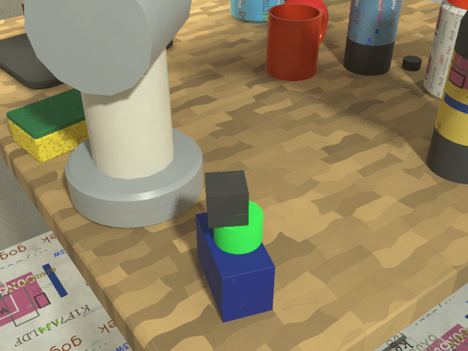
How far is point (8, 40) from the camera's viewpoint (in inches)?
29.58

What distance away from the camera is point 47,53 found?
0.37 meters

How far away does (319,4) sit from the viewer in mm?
731

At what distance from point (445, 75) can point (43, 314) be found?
39.46 inches

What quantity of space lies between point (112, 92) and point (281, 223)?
17.3 cm

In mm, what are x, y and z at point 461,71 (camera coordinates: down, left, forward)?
(-86, -189, 447)

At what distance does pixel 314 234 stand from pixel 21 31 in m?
0.59

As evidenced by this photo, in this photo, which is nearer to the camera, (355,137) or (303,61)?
(355,137)

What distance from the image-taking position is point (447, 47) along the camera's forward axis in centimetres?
58.9

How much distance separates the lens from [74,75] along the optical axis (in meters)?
0.38

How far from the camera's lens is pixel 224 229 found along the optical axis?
0.35 meters

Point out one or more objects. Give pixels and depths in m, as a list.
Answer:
- block (235,276): 0.343 m
- cap (412,63): 0.686 m

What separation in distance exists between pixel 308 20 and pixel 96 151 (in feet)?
1.04

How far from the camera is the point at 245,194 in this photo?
33.5cm

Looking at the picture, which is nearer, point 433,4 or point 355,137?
point 355,137

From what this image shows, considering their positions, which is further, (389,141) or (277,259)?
(389,141)

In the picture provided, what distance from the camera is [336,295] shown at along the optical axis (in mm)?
385

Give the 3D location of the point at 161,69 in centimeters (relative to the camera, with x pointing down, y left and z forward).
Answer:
(-8.1, 5.5, 40.9)
